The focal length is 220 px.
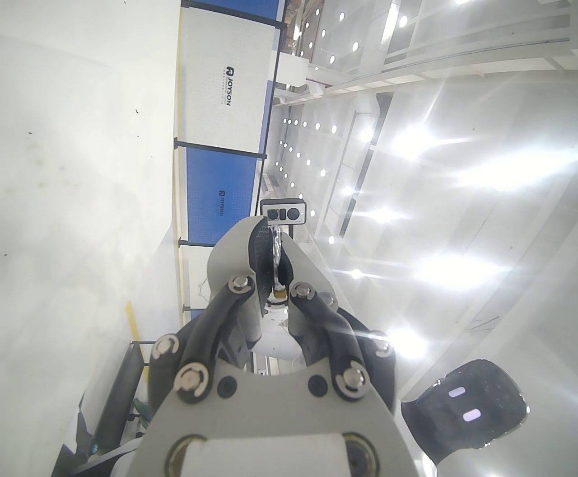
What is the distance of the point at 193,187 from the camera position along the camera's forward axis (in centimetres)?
285.3

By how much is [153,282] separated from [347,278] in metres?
4.50

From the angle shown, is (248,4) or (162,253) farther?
(162,253)

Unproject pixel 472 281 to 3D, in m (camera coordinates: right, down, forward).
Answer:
(3.182, 0.709, 3.426)

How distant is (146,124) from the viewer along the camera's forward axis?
365mm

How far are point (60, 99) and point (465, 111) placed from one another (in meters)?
5.09

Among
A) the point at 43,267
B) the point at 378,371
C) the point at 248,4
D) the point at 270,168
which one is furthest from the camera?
the point at 270,168

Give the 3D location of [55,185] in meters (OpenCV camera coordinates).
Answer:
(-0.199, -0.047, 0.177)

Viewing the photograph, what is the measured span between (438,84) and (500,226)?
2.78m

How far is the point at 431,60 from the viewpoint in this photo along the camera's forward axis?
3.54 metres

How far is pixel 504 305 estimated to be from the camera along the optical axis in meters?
3.16

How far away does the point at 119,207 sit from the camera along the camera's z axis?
307 millimetres

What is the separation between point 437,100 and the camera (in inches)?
149.24

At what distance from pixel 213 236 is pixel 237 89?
1.91 metres

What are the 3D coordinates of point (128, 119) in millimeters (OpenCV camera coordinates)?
(-218, -171, 297)

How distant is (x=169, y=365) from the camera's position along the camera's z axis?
0.230 feet

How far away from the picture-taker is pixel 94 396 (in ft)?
4.17

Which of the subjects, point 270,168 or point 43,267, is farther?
point 270,168

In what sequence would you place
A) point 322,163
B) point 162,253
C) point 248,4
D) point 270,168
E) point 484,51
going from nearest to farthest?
point 248,4, point 162,253, point 484,51, point 322,163, point 270,168

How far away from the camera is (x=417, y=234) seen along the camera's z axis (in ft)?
13.61

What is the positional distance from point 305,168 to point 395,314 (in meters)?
4.92

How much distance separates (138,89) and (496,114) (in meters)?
4.86

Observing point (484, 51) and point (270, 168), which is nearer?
point (484, 51)
